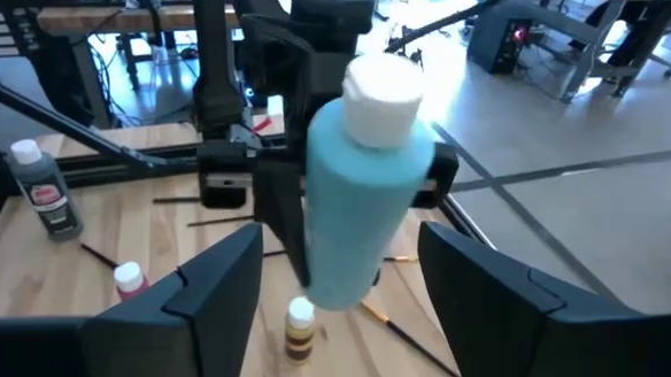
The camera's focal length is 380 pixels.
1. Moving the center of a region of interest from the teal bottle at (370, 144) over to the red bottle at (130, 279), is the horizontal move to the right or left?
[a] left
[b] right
a
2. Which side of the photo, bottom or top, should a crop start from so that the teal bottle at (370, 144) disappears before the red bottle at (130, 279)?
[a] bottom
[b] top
b
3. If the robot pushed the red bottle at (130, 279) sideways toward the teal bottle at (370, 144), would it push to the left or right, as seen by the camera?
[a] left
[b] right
b
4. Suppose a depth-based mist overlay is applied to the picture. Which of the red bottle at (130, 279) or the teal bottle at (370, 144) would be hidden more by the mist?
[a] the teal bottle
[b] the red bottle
b
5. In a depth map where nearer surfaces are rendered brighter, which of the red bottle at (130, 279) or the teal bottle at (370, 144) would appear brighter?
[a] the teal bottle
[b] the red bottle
a
